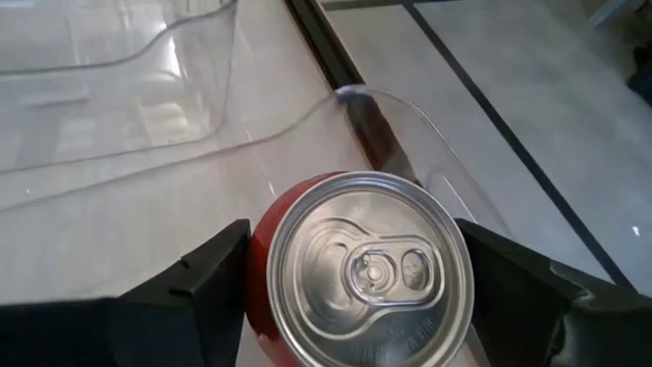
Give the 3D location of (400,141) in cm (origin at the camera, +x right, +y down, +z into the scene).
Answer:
(6.3, -3.5, 27.9)

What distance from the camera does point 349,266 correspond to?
9.4 centimetres

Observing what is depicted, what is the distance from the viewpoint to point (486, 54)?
1.903 m

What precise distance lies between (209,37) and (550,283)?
1.051ft

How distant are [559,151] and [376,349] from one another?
1968mm

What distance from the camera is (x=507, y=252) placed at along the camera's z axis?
0.269 ft

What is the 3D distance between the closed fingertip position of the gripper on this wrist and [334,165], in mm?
162

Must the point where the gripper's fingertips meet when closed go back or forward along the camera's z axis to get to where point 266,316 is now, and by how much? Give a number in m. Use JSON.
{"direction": "back", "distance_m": 0.021}

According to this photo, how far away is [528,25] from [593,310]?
105.37 inches

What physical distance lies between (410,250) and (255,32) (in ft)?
0.954

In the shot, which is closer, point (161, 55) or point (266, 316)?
point (266, 316)

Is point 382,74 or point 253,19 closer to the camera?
point 253,19

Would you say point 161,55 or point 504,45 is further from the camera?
point 504,45

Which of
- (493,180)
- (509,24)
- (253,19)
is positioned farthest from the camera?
(509,24)

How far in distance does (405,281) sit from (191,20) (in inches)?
12.42

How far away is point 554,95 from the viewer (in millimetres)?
1875

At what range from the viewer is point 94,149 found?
229 mm

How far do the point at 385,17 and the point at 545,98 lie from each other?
1.002 meters

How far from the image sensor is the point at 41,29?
26.7cm

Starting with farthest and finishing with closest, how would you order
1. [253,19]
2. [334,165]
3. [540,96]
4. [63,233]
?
[540,96]
[253,19]
[334,165]
[63,233]

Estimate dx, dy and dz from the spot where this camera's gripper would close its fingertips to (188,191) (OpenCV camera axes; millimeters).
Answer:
(-106, -12, 121)

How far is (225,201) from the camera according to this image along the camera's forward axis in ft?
0.764

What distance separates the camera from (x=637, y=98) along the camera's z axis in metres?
2.053

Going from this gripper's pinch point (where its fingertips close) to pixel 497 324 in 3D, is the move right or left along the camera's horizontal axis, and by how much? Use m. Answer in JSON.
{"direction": "right", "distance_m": 0.033}

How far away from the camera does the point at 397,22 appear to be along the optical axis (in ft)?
6.034

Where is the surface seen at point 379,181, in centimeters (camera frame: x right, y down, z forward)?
(1.7, 0.0, 10.5)

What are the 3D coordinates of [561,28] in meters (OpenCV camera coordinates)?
(1.625, -1.060, 2.255)
